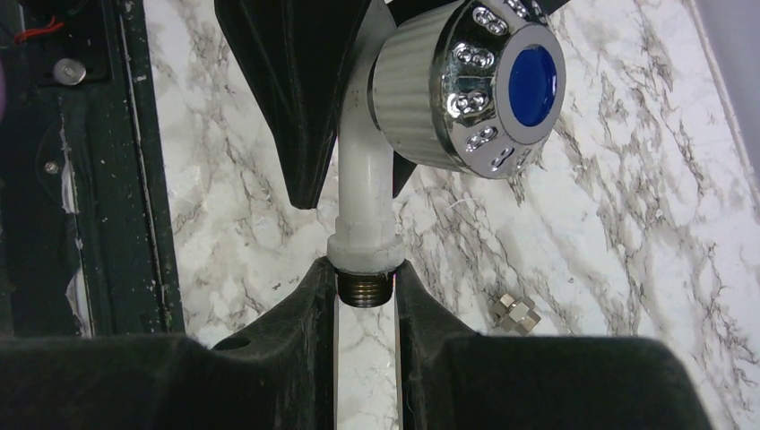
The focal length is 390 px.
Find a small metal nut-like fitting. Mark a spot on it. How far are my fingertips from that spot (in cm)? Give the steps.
Where the fingertips would meet: at (368, 267), depth ≈ 14.9 cm
Small metal nut-like fitting: at (515, 317), depth ≈ 39.0 cm
Ahead = object depth - fingertip depth = 39.0 - 14.9 = 24.1 cm
Right of the fingertips ≈ 13.9 cm
Down from the fingertips ≈ 8.2 cm
Distance = sqrt(ahead^2 + right^2 + down^2) = sqrt(24.1^2 + 13.9^2 + 8.2^2) = 29.0 cm
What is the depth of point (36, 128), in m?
0.383
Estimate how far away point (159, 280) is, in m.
0.382
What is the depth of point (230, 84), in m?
0.423
